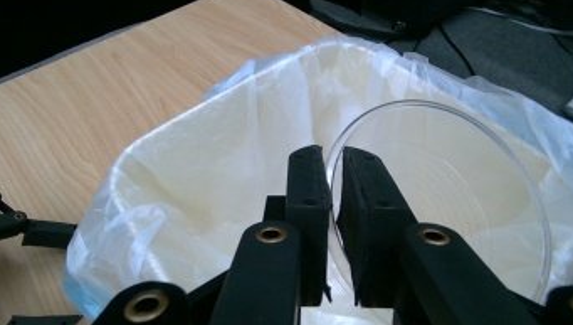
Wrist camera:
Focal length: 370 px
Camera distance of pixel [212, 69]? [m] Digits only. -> 0.43
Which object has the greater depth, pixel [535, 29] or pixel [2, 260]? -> pixel [535, 29]
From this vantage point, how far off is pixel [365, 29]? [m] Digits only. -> 1.52
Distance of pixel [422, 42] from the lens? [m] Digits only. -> 1.54
